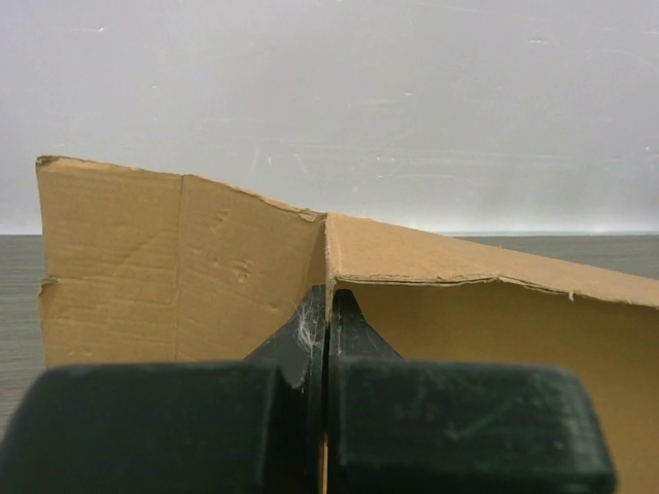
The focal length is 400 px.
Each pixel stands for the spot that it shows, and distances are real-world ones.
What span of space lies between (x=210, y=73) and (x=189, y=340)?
0.264m

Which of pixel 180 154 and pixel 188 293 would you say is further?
pixel 180 154

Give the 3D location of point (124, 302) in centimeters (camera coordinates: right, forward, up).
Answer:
(-9.7, 18.8, -2.5)

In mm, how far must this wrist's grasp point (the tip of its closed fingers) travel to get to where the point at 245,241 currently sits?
48

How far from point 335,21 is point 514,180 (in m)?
0.284

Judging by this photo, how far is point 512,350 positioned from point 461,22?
319 millimetres

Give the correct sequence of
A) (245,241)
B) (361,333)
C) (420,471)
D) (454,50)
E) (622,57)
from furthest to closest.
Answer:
(622,57) > (454,50) > (245,241) > (361,333) > (420,471)

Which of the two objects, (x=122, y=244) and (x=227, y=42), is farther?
(x=227, y=42)

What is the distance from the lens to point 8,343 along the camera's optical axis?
0.977 ft

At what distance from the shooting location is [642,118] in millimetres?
468

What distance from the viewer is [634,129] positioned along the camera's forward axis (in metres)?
0.475

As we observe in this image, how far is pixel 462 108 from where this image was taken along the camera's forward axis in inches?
16.64

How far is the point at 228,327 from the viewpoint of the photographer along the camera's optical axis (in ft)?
0.631

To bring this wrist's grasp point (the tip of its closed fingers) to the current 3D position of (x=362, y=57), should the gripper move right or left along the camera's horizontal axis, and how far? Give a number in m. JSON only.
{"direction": "right", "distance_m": 0.033}

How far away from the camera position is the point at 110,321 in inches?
7.51

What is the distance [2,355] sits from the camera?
290 millimetres

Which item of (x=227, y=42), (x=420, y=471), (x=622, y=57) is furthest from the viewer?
(x=622, y=57)

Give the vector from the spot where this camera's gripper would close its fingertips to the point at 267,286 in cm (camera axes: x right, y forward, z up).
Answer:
(-2.6, 3.2, 0.0)

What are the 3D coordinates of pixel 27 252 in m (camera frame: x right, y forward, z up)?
(-0.284, 0.373, -0.004)

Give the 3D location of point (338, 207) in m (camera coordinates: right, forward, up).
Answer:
(0.009, 0.466, 0.048)

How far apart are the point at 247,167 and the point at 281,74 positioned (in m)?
0.099

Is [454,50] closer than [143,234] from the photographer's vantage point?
No

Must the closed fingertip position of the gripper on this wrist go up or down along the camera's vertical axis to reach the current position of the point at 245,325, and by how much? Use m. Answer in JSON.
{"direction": "down", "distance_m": 0.019}

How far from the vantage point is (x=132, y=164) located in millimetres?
396

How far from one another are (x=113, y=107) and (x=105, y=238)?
24.5 cm

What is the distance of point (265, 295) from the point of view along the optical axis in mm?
184

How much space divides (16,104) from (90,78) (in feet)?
0.227
